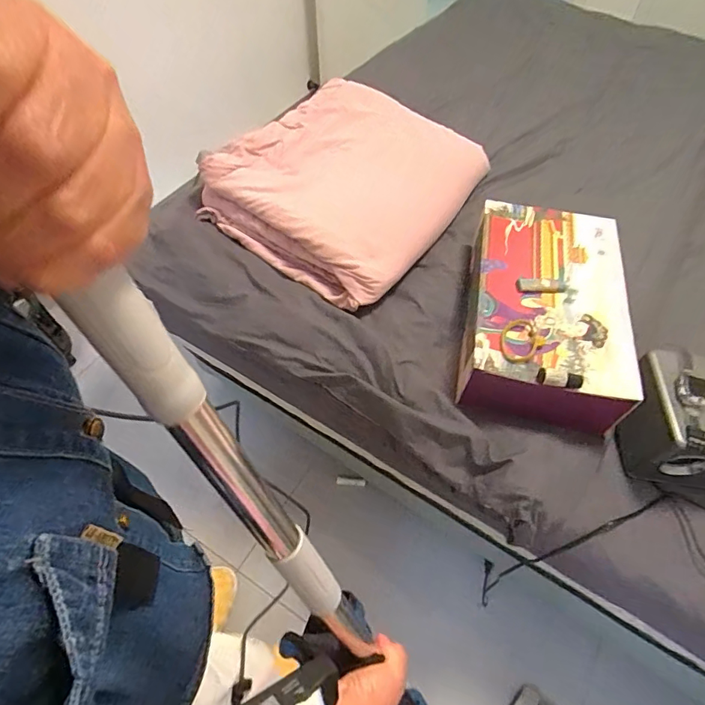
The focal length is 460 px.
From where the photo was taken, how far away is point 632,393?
0.656m

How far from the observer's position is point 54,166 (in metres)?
0.140

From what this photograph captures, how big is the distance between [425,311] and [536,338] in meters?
0.211

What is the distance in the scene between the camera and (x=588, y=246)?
84.7 cm

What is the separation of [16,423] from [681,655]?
107.1cm

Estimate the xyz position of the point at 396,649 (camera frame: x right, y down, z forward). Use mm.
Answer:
(41, 278, 435)

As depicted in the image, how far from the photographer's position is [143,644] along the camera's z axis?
1.072ft

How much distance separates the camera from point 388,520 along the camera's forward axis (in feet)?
3.998

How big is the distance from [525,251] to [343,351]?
0.373 meters

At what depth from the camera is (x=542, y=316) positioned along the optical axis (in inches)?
29.53

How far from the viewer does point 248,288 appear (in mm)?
854

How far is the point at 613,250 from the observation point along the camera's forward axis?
2.726 ft

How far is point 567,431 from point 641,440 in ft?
0.338

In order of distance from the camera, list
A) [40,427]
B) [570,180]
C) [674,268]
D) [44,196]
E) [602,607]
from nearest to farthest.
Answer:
[44,196] → [40,427] → [602,607] → [674,268] → [570,180]

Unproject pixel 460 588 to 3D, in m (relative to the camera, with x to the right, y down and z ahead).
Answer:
(0.266, 0.580, 1.139)

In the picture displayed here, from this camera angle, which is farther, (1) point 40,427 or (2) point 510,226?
(2) point 510,226

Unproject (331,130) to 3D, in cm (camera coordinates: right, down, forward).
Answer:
(-4.6, -48.3, 100.7)

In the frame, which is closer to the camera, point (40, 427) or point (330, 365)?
point (40, 427)

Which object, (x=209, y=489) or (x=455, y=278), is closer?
(x=455, y=278)

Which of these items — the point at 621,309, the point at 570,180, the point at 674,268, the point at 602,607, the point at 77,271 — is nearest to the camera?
the point at 77,271

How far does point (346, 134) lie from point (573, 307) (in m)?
0.597

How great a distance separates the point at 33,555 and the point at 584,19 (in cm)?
190.6

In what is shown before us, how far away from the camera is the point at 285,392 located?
94.7 cm
